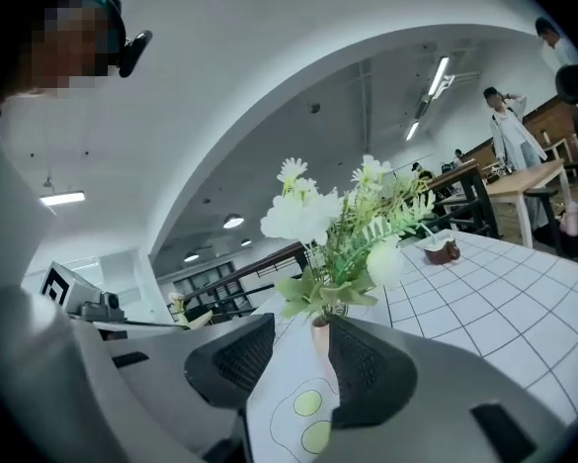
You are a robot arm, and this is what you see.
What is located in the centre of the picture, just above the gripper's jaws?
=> It is a bunch of white flowers with green leaves.
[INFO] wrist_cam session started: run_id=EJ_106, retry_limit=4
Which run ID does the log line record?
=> The log line records the run ID EJ_106.
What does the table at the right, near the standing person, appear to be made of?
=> Wood, or a wood-like material.
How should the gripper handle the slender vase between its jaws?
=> Grip it gently and keep it upright.
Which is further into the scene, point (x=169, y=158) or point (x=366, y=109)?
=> Point (x=366, y=109)
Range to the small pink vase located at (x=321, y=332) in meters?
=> Around 0.15m
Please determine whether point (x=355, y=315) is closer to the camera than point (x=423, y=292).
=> No
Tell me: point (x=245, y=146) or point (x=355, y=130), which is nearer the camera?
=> Point (x=245, y=146)
